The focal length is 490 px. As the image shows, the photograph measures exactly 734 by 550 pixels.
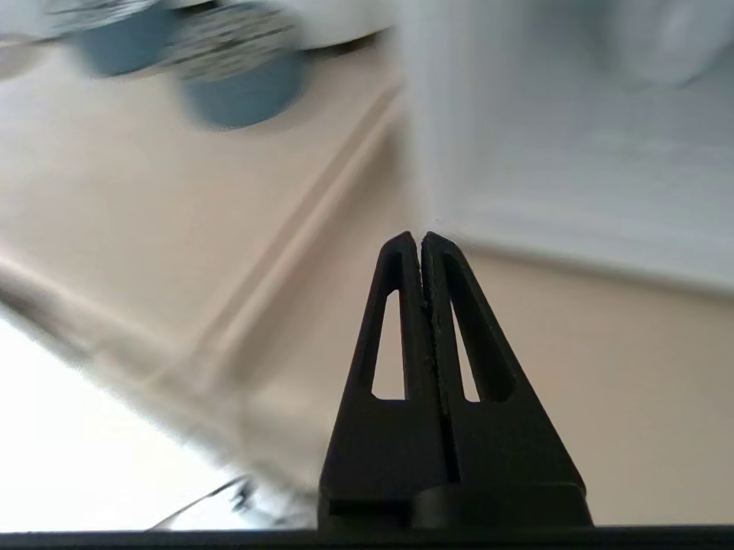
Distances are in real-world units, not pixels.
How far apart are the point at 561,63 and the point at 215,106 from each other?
0.276 meters

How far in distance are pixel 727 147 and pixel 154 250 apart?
1.272ft

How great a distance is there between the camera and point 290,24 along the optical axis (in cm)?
44.9

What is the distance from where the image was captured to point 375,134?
382mm

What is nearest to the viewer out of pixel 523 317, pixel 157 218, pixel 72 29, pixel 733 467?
pixel 733 467

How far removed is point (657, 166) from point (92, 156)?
0.471 meters

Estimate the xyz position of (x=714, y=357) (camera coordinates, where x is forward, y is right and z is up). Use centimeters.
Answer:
(26.2, 18.8, -4.4)

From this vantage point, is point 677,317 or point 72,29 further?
point 72,29

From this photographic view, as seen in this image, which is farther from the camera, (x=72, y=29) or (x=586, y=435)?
(x=72, y=29)

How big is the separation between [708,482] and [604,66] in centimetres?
25.7

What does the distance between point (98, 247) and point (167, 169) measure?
0.091 m

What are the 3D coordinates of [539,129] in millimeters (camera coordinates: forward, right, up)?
(310, 109, 92)

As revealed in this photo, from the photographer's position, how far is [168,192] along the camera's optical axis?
424 mm

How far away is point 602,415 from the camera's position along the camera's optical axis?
0.258m

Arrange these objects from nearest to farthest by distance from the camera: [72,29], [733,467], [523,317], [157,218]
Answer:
1. [733,467]
2. [523,317]
3. [157,218]
4. [72,29]

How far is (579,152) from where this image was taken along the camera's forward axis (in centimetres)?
29.3

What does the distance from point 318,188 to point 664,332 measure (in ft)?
0.777

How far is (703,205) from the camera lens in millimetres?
258

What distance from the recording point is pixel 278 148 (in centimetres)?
42.9

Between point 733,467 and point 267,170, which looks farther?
point 267,170

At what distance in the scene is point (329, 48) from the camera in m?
0.491

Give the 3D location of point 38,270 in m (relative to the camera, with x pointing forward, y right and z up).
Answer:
(0.398, -0.260, 0.004)

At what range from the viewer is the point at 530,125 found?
31.4cm
